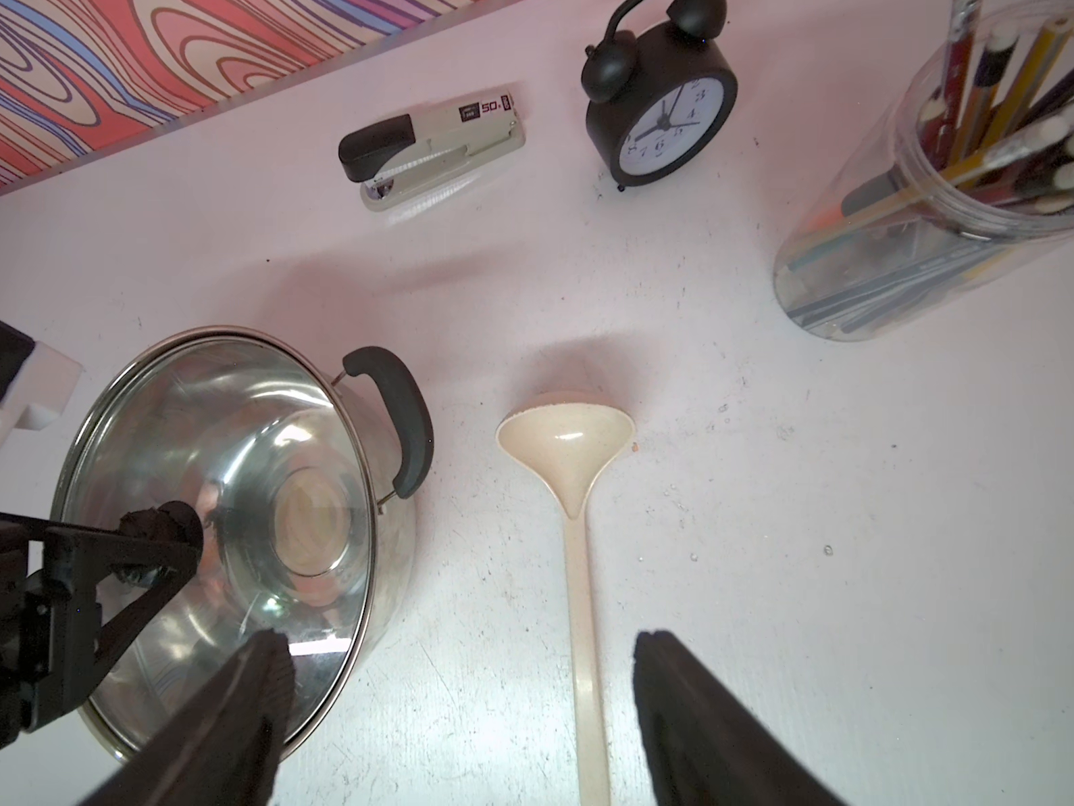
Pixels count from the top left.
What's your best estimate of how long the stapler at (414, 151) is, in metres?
about 0.145 m
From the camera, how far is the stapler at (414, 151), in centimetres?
about 37.1 cm
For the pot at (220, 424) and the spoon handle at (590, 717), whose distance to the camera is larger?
the pot
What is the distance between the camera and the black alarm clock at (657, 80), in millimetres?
about 276 mm
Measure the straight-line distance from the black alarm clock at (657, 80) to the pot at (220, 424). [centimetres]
about 40.1 cm
